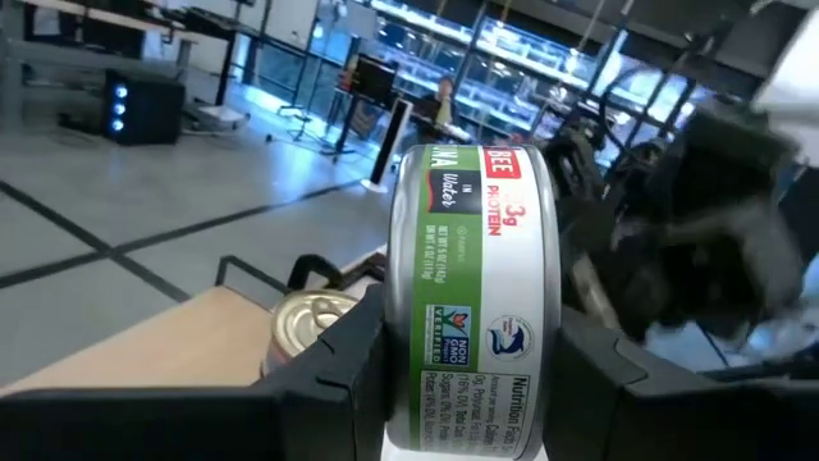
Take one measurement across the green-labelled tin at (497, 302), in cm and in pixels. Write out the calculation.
True span: about 3.3 cm
Edge pixels: (387, 297), (560, 305)
Span in the image = sqrt((560 - 387)^2 + (305 - 297)^2) = 173 px
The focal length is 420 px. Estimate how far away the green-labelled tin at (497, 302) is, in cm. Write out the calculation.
Depth = focal length * true span / span in the image = 420 * 3.3 / 173 = 8.0 cm
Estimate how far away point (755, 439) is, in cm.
3.7
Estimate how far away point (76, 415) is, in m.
0.036
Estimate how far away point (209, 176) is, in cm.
294.8
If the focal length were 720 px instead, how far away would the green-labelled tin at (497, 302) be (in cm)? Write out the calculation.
Depth = focal length * true span / span in the image = 720 * 3.3 / 173 = 13.7 cm
